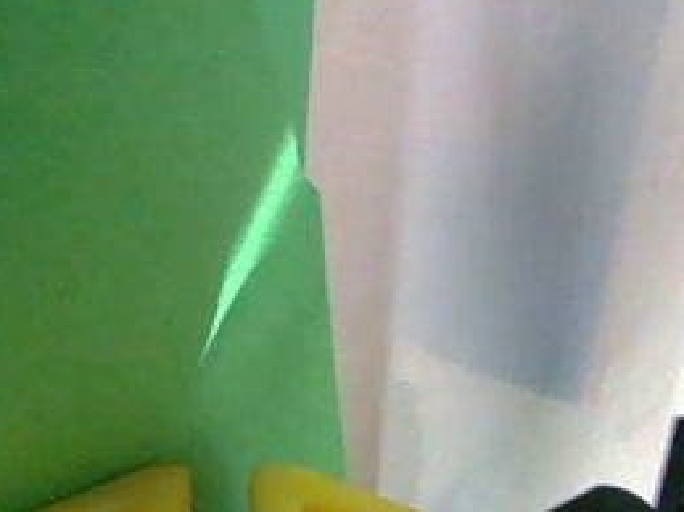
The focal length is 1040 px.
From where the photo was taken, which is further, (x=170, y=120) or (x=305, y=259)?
(x=305, y=259)

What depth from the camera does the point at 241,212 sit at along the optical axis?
0.10 metres

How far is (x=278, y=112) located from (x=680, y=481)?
0.377ft

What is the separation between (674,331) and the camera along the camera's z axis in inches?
12.34

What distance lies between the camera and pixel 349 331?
5.07 inches

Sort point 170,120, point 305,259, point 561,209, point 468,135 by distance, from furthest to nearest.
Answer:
point 561,209 > point 468,135 > point 305,259 > point 170,120

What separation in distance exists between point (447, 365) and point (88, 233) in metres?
0.09

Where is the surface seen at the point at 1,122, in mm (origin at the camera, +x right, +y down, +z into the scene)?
(-23, -9, 68)

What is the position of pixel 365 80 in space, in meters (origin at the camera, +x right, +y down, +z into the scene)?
(0.003, -0.019, 0.114)

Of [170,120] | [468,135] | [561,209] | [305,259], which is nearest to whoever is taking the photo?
[170,120]

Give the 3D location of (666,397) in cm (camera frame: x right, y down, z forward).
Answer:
(9.6, 4.1, 33.3)

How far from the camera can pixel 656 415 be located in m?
0.32

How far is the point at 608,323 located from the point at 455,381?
0.284 ft

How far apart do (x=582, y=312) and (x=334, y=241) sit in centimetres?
11.3

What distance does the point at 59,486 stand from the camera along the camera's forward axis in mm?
85

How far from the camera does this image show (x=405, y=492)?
0.528 ft

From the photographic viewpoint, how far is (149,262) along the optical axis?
3.37 inches

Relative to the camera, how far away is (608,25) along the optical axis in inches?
7.25

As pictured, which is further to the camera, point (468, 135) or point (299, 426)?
point (468, 135)

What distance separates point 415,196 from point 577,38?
2.13 inches

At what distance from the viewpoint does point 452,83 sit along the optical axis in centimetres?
13.4

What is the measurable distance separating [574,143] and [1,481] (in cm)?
13.1
